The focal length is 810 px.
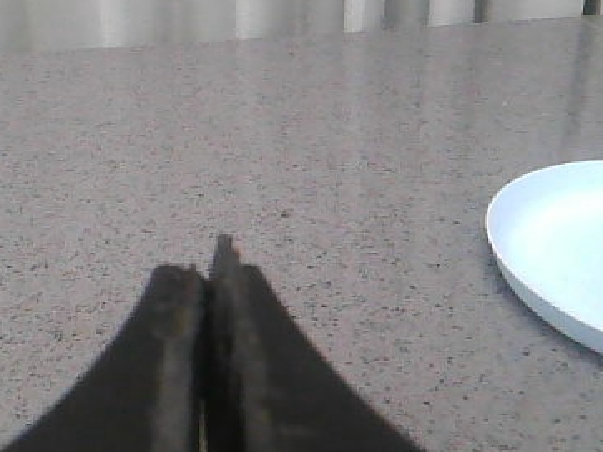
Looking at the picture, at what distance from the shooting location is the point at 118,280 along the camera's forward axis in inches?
16.78

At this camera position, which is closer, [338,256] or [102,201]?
[338,256]

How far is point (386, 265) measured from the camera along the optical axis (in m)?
0.444

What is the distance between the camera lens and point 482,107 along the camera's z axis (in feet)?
2.078

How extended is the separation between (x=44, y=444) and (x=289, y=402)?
0.95 inches

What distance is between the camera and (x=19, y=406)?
34.7 cm

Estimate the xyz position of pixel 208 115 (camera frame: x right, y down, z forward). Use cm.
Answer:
(-7.0, -8.4, 61.3)

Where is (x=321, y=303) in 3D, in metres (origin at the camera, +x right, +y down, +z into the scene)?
(0.009, 0.038, 0.414)

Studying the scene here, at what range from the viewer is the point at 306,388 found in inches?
3.42

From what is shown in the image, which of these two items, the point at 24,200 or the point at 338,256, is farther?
the point at 24,200

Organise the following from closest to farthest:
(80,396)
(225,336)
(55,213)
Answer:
(80,396)
(225,336)
(55,213)

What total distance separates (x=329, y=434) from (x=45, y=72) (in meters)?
0.673

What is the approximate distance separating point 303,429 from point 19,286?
1.219 feet

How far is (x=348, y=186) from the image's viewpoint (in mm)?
517

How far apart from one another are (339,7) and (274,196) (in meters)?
0.349

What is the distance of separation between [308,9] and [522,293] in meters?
0.461

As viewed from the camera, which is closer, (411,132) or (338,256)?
(338,256)

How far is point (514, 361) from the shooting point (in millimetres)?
384

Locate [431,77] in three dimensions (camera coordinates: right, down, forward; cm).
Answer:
(10.7, -12.4, 68.5)

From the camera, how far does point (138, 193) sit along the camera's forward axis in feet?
1.663

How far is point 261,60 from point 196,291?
630 millimetres

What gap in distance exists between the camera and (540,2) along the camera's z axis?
835 millimetres

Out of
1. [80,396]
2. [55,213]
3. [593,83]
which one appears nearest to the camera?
[80,396]
